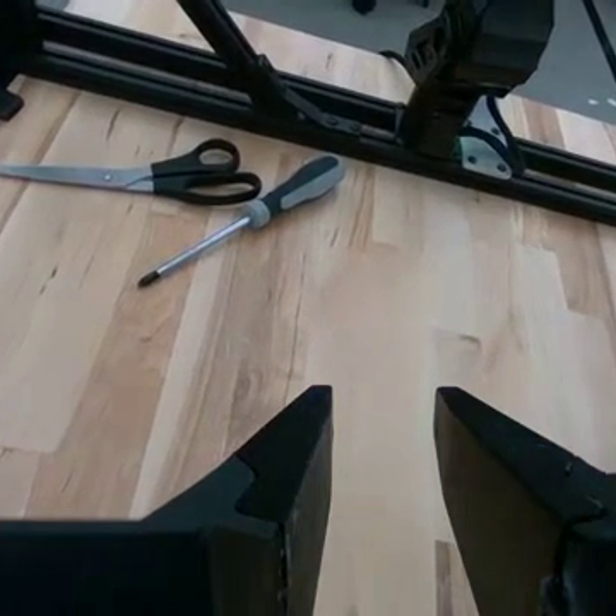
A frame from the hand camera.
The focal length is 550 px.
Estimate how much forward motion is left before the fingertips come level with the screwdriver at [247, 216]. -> 32.7 cm.
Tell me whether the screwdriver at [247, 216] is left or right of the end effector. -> Left.
